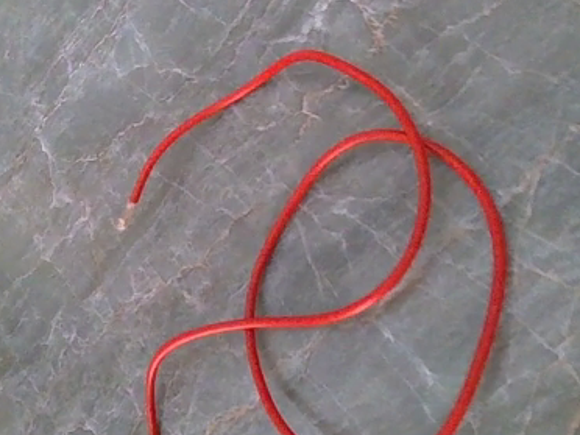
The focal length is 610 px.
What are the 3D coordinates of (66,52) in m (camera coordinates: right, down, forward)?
(-0.105, -0.077, 0.285)

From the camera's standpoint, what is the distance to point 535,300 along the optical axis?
0.504 ft

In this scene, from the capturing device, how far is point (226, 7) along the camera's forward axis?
0.23m

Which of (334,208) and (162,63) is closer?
(334,208)

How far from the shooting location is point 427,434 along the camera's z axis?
159 mm

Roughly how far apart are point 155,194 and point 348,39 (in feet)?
0.30

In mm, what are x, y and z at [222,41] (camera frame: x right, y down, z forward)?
(-26, -65, 231)

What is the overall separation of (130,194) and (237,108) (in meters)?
0.06

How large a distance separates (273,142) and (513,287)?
9.1cm

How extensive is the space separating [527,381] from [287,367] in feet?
0.23

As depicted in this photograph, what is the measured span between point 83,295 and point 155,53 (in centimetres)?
10.3

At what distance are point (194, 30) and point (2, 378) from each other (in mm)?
173

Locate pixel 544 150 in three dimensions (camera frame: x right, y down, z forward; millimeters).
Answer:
(64, -17, 161)

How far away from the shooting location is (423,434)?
0.524 ft

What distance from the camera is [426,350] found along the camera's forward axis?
165 mm

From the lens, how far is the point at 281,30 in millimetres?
217

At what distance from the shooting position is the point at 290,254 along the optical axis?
0.19m

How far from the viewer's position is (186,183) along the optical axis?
22.5 centimetres

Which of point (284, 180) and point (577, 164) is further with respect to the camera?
point (284, 180)

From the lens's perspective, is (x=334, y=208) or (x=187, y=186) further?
(x=187, y=186)

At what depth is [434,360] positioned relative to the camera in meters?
0.16

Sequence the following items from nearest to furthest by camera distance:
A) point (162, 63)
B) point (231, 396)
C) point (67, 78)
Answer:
point (231, 396)
point (162, 63)
point (67, 78)

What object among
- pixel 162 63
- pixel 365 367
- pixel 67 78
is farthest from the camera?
pixel 67 78
